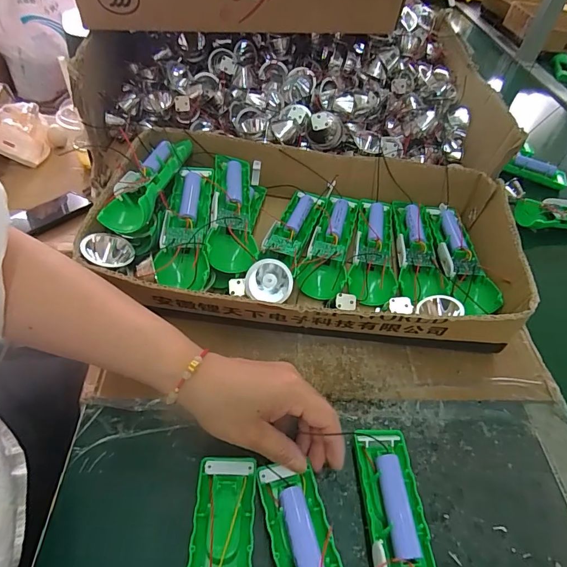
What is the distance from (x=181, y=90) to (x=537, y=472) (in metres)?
0.559

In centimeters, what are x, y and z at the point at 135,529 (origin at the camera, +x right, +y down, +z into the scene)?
(-10.5, 17.5, 29.2)

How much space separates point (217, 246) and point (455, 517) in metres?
0.308

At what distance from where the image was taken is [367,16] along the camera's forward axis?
47.1 cm

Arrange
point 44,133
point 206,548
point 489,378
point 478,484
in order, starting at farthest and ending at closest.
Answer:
point 44,133
point 489,378
point 478,484
point 206,548

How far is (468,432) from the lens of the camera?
1.119ft

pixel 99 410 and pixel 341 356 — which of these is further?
pixel 341 356

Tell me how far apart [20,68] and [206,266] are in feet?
4.906

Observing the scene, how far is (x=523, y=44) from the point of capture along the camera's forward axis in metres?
0.852

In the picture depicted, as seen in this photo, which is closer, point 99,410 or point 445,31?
point 99,410

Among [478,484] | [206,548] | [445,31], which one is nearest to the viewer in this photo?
[206,548]

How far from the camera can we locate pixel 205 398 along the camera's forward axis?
276 millimetres

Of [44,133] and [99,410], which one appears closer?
[99,410]

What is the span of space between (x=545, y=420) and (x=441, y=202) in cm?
25.6

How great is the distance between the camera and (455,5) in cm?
108.7

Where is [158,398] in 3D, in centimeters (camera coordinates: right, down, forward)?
(-10.7, 9.9, 34.7)

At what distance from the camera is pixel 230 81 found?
522 millimetres

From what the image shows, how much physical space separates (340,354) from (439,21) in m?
0.542

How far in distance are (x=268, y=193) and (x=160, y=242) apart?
6.96 inches

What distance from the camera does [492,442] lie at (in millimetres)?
336

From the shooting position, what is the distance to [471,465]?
324 mm

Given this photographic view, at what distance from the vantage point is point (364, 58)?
525 mm

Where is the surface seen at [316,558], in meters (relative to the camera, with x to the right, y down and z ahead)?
(0.021, 0.171, 0.254)
